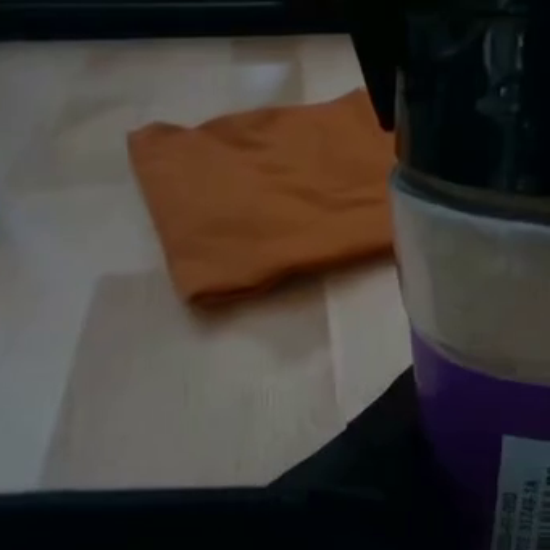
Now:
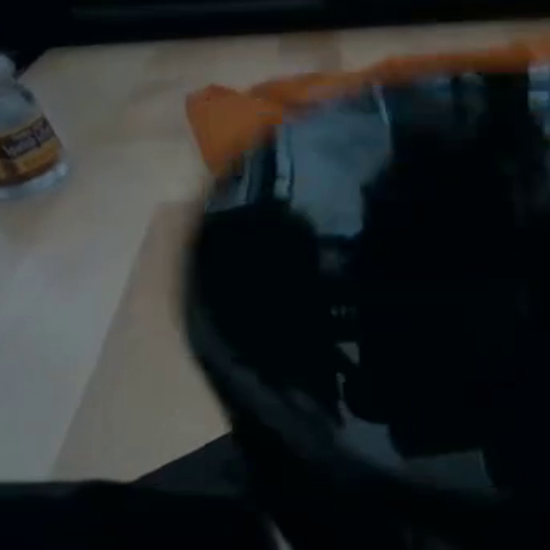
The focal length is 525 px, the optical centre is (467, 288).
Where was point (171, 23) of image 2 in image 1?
[107, 19]
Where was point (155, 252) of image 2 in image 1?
[98, 347]
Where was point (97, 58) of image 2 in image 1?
[18, 60]
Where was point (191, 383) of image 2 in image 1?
hidden
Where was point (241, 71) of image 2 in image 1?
[189, 87]
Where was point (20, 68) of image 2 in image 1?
out of view
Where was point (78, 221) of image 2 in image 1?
[4, 301]
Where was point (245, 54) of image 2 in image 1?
[194, 62]
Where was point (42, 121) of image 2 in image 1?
out of view
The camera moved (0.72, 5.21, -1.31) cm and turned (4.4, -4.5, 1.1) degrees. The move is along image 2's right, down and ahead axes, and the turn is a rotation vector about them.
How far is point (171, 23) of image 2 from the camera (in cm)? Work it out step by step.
Match in image 1: (107, 19)
Lens distortion: too large to triangulate
Depth ~ 39.3 cm
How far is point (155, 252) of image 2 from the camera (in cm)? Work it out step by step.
Match in image 1: (98, 347)
Lens distortion: small
With the camera's turn undone = (98, 347) rotated by (-4.4, 4.5, -1.1) degrees = (154, 391)
Disparity in y = 391 - 252 = 139 px
Pixels from centre = 391 - 288 = 103 px
Depth = (focal length * move down - pixels from centre * move ahead) / disparity = (525 * 5.21 - 103 * (-1.31)) / 139 = (2735.25 - (-134.93)) / 139 = 2870.18 / 139 = 20.6 cm
